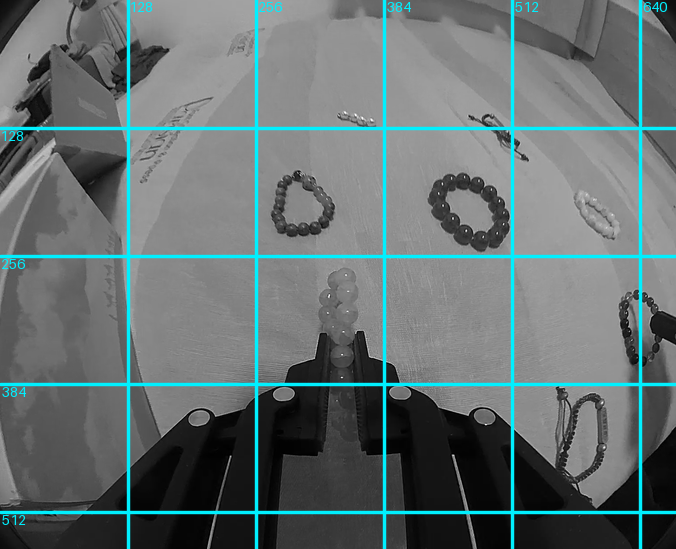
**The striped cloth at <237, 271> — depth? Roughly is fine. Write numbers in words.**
eighteen centimetres

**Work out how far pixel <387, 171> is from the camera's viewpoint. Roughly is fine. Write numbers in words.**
twenty-three centimetres

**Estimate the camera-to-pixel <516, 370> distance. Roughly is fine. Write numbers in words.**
fourteen centimetres

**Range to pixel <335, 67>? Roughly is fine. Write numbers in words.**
forty-two centimetres

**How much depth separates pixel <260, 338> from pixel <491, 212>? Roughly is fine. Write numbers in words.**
four centimetres

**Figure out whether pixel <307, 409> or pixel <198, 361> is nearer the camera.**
pixel <307, 409>

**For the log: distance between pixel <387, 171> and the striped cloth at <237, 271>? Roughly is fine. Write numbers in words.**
fifteen centimetres

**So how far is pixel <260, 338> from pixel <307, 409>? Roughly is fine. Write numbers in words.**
nine centimetres

